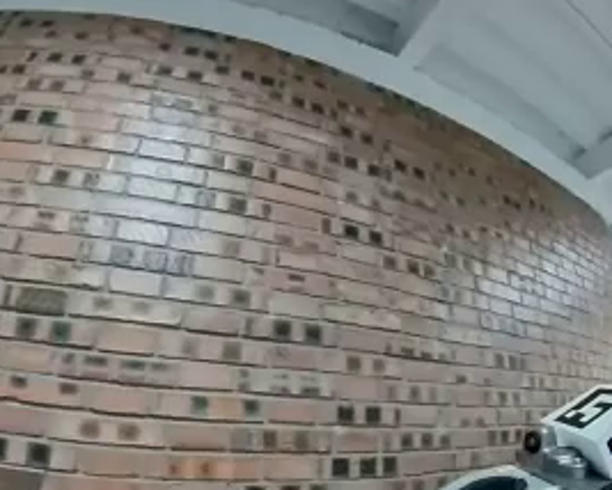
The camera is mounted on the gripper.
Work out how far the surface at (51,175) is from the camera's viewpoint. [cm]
73.4
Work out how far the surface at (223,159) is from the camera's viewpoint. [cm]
92.7
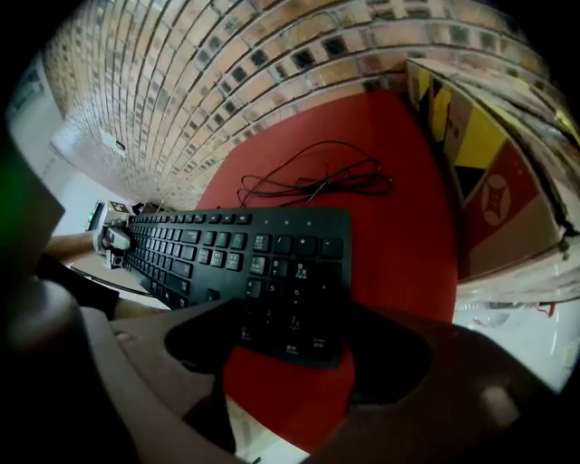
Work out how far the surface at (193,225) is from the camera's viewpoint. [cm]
13.4
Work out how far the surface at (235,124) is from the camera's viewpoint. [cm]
40.6
